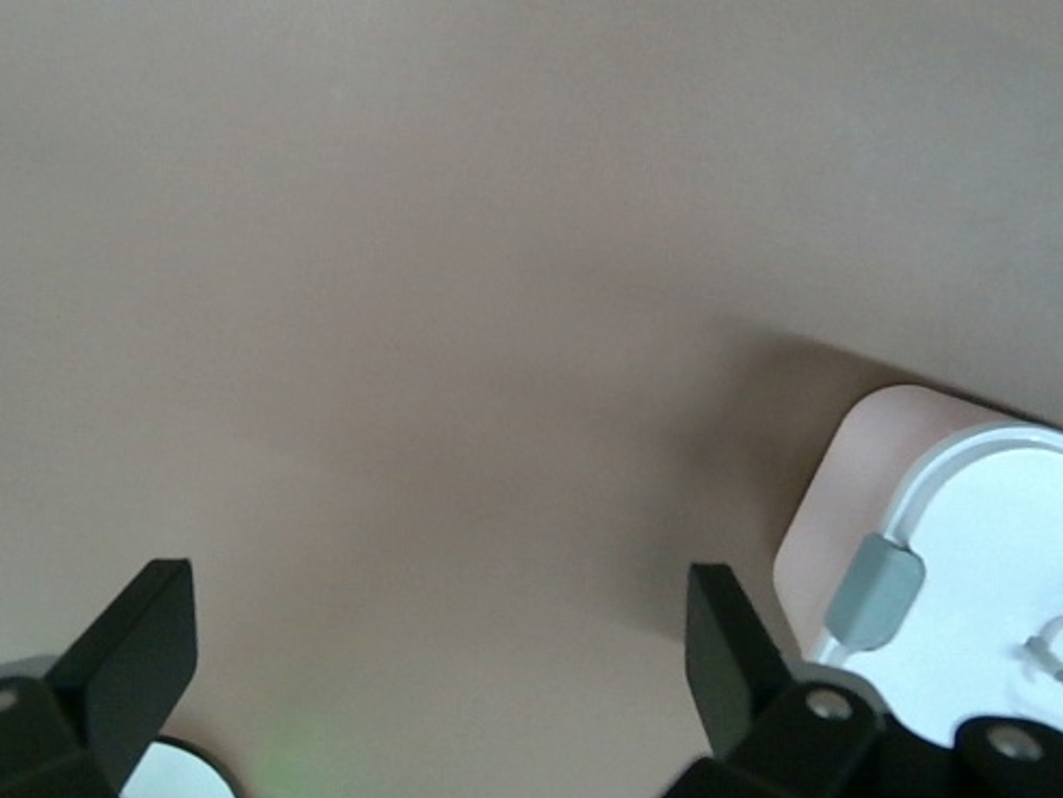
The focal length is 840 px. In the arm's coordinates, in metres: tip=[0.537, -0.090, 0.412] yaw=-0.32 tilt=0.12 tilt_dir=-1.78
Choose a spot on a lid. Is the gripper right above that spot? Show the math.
Lid: pixel (1012, 589)
Where the gripper would land: (468, 254)
Error right in the picture: about 0.300 m
Error up in the picture: about -0.171 m
Picture right, in the arm's axes = (cos(yaw), sin(yaw)) = (cos(-0.32), sin(-0.32)) = (0.949, -0.315)
Picture up, in the arm's axes = (-sin(yaw), cos(yaw)) = (0.315, 0.949)
Move = error right * picture right + error up * picture up = 0.300 * (0.949, -0.315) + (-0.171) * (0.315, 0.949) = (0.231, -0.257) m
Target = tip + move = (0.537, -0.090) + (0.231, -0.257) = (0.768, -0.347) m
Distance to move = sqrt(0.231^2 + (-0.257)^2) = 0.346 m
Lined up (within 0.02 m)? 0.346 >= 0.02, so no
